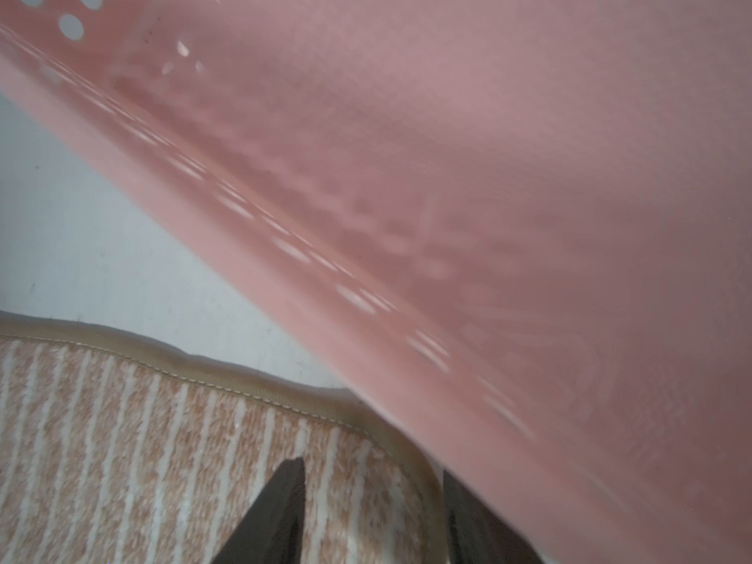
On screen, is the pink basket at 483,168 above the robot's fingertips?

Yes.

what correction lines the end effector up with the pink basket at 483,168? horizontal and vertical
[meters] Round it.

Right by 0.05 metres and up by 0.06 metres.

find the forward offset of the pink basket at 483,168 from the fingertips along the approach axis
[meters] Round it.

Approx. 0.06 metres.

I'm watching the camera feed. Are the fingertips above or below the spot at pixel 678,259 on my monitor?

Below.

